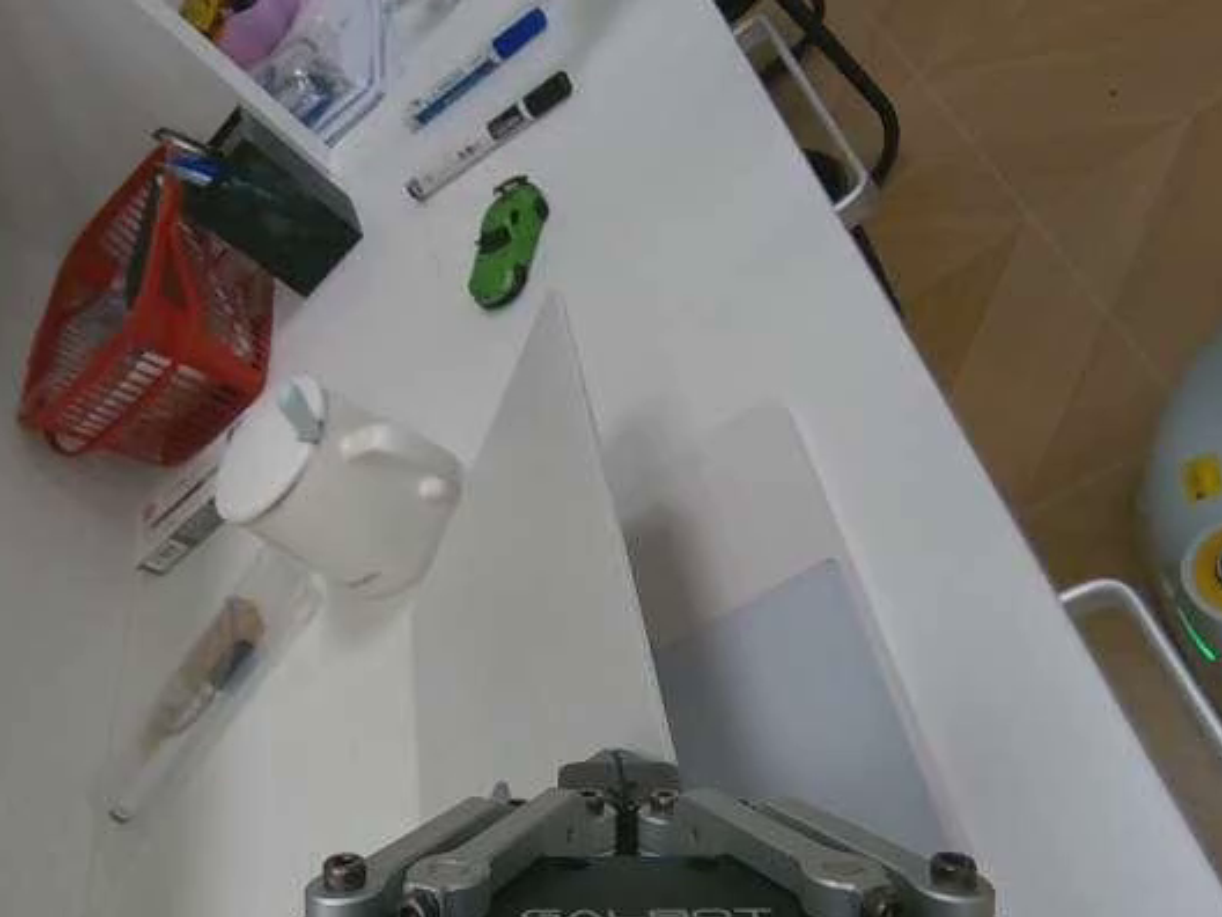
Question: How far does the tiny green toy car extend at its longest? Use cm.
Answer: 8.1

